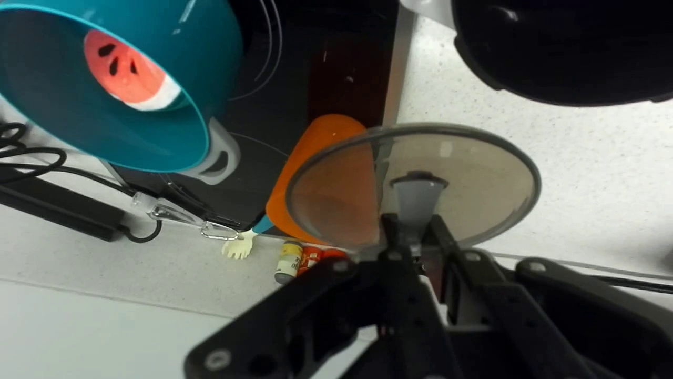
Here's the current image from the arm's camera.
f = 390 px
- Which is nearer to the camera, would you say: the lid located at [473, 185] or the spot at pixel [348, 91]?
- Checking the lid located at [473, 185] against the spot at pixel [348, 91], the one with less depth is the lid located at [473, 185].
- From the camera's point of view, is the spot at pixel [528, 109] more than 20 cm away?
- yes
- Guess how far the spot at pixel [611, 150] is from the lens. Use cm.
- From the lens, the spot at pixel [611, 150] is about 28.7 cm away.
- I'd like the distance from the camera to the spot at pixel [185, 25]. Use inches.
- The distance between the lens and the spot at pixel [185, 25] is 7.4 in.
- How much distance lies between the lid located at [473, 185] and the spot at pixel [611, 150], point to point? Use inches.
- The distance separating the lid located at [473, 185] and the spot at pixel [611, 150] is roughly 8.2 in.
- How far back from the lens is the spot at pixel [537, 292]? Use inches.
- The distance from the camera to the spot at pixel [537, 292] is 4.5 in.
